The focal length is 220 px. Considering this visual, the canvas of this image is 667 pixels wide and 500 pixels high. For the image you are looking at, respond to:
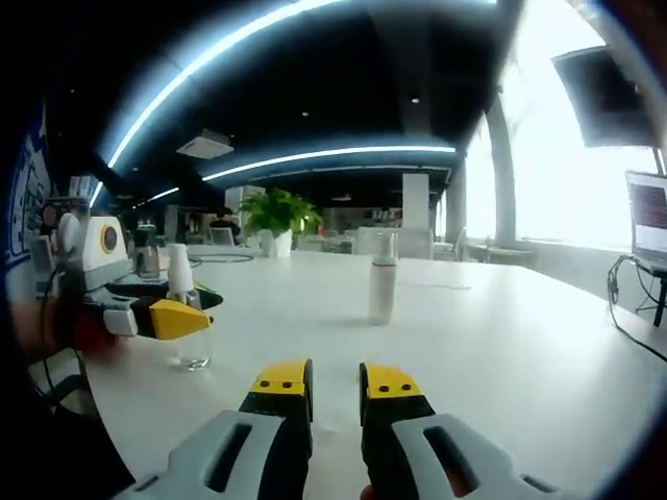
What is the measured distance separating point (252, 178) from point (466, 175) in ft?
15.458

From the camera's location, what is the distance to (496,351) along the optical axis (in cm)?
18.7

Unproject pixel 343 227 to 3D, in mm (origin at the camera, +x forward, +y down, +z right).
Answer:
(5246, -707, 17)

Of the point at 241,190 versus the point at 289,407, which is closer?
the point at 289,407

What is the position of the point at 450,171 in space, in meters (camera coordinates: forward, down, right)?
(4.411, -1.989, 2.497)

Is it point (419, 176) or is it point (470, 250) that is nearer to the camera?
point (470, 250)

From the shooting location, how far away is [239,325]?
260 millimetres

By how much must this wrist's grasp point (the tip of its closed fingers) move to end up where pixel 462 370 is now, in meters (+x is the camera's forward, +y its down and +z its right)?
(0.038, 0.051, 0.100)

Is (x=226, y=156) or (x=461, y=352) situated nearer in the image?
(x=461, y=352)

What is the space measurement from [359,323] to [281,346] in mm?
116

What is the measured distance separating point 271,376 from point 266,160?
15.794 feet

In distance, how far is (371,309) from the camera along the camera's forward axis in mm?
298

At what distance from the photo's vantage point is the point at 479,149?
2.642m

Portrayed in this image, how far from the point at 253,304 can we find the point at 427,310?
291mm

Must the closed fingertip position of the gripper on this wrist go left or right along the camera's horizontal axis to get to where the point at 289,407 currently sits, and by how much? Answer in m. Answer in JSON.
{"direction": "left", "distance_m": 0.029}

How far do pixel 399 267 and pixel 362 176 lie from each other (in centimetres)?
465.4

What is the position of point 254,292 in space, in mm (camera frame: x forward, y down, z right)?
(424, 72, -180)

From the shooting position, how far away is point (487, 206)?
8.369 feet

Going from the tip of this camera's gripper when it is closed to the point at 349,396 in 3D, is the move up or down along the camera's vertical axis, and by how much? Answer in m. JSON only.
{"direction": "down", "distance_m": 0.052}

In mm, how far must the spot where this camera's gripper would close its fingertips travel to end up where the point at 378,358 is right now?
92

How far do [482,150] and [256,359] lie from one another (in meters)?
3.631

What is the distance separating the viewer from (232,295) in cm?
39.1

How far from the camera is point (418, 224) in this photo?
504.1 centimetres

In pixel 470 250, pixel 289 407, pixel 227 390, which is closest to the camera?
pixel 289 407

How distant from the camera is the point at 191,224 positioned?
14.379 ft

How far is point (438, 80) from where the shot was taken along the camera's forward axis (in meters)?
1.859

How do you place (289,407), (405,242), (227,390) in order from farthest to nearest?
(405,242), (227,390), (289,407)
